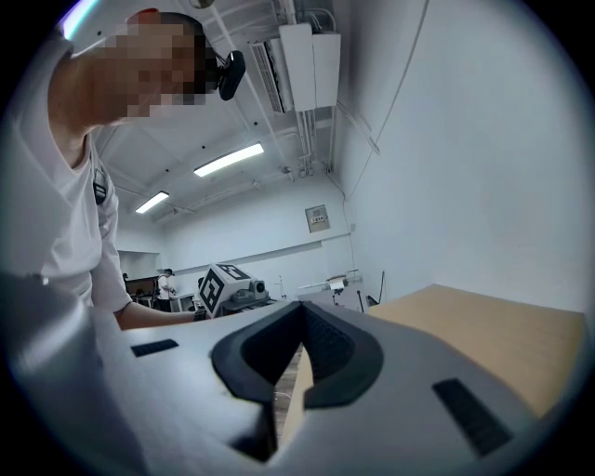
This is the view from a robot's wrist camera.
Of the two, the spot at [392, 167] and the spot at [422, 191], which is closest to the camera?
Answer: The spot at [422, 191]
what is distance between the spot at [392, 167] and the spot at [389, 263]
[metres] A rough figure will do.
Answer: 1.1 m
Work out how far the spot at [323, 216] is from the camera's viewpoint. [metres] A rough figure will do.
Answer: 3.0 m
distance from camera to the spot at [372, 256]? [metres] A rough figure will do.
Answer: 2.1 m
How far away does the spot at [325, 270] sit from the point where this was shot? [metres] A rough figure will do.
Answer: 2.9 m
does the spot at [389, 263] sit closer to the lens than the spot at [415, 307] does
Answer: No
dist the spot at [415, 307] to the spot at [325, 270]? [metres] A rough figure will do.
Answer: 2.3 m
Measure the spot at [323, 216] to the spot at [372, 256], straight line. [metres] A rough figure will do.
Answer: 1.3 m
